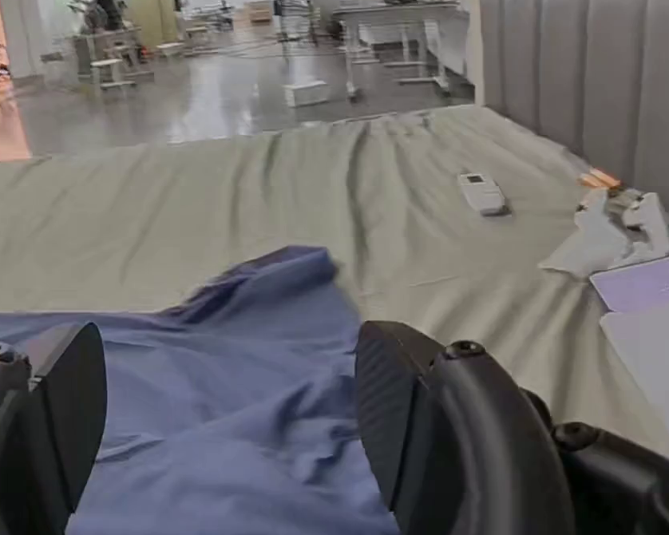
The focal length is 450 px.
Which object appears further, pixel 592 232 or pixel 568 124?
pixel 568 124

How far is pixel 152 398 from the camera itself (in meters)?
0.41

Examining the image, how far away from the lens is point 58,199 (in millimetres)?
843

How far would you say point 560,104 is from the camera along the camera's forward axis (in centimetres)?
86.5

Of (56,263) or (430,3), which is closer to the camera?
(56,263)

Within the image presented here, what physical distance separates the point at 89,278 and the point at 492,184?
68.4cm

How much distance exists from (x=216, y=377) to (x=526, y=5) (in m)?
0.98

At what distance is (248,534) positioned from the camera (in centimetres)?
29.1

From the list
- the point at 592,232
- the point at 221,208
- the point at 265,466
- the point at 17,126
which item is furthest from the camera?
the point at 17,126

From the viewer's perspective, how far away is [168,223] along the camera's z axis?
2.440 feet

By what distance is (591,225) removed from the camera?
0.62 m

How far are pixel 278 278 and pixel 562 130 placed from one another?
703 mm

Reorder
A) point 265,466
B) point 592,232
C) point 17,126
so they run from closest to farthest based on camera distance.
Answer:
point 265,466, point 592,232, point 17,126

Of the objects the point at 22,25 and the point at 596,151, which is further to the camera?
the point at 22,25

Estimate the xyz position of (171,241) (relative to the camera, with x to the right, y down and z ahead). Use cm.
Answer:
(-25.7, -3.5, 69.0)

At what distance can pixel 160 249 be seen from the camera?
0.67m

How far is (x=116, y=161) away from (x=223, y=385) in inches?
33.82

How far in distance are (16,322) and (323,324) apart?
38.8 centimetres

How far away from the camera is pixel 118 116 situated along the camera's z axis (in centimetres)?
373.1

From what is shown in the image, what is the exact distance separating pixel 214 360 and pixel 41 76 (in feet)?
24.63

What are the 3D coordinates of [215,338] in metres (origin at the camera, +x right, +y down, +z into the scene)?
(-0.126, 0.082, 0.489)

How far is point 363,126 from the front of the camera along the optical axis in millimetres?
1152

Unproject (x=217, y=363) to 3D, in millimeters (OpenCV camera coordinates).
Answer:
(-112, 100, 447)
